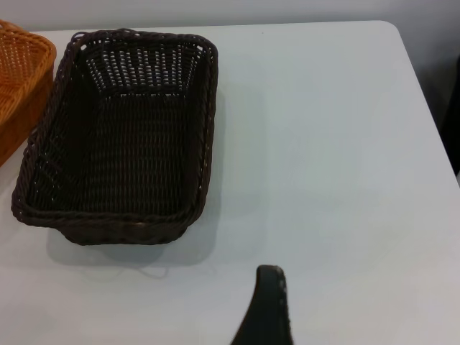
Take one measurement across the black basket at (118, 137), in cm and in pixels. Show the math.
Actual size ≈ 22.4 cm
Edges: (32, 131), (212, 145)
Size in pixels = √((212 − 32)² + (145 − 131)²) = 181 px
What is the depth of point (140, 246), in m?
0.53
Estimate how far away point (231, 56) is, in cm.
70.2
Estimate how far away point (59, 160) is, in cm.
56.6
